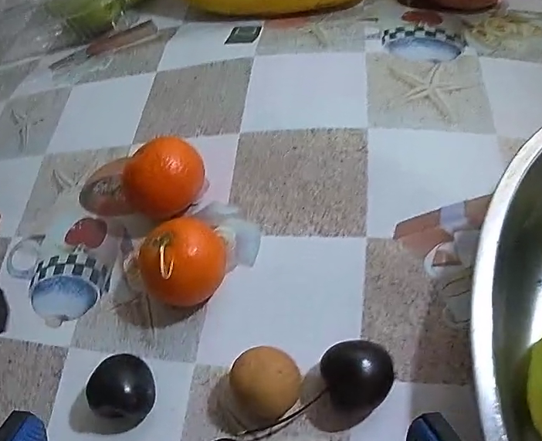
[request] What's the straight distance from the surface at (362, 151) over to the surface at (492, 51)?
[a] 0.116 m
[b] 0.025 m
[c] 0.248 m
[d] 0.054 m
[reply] a
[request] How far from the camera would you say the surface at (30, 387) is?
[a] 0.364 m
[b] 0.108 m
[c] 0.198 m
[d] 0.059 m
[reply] c
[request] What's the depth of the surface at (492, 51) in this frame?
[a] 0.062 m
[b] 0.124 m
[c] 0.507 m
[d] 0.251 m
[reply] d
